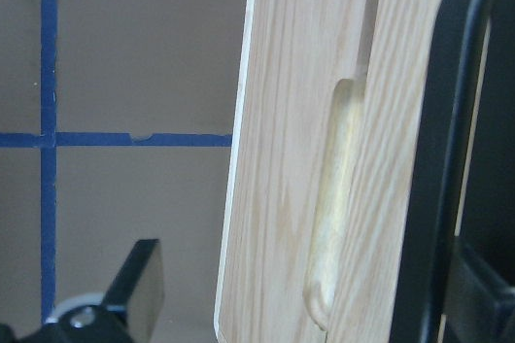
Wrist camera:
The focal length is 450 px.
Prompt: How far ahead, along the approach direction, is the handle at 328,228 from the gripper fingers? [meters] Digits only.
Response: 0.069

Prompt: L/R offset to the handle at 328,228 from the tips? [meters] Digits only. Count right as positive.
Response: 0.020

